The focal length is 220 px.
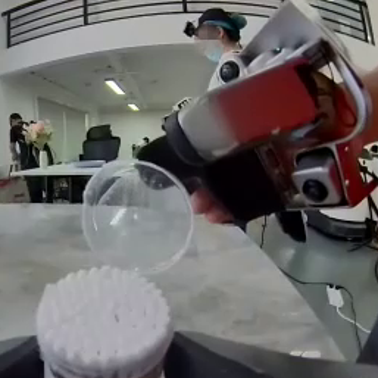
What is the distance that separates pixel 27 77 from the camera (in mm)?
3430

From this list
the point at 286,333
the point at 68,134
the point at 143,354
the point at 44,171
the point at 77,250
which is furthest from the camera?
the point at 68,134

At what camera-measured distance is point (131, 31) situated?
2.884m

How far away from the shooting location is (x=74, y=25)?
2850 mm

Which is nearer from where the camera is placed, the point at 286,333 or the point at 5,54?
the point at 286,333

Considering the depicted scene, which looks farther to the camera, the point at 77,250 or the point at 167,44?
the point at 167,44

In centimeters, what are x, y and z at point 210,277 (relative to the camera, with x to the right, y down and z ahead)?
(2.7, 9.0, 23.1)

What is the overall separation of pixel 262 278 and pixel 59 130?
571.9 centimetres

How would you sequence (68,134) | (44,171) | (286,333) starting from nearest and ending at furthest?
1. (286,333)
2. (44,171)
3. (68,134)

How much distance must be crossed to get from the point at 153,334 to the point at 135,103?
6.049 m

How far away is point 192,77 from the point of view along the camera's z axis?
4707mm

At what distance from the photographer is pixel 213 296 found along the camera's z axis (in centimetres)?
19.8

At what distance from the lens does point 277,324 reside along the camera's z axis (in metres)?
0.171

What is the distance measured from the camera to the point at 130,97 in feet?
17.918

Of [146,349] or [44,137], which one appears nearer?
[146,349]

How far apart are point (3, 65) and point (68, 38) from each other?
127.5cm

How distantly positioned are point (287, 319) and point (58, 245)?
0.900ft

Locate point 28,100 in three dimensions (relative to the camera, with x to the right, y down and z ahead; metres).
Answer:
(-2.934, -1.924, 3.535)

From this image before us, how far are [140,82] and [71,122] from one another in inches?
76.71

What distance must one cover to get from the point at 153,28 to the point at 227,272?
140.17 inches

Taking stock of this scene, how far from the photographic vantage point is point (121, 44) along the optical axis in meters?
2.908

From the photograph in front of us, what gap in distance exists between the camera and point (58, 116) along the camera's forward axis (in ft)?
15.399

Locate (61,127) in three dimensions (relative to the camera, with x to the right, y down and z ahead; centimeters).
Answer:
(-298.6, -166.3, 484.4)
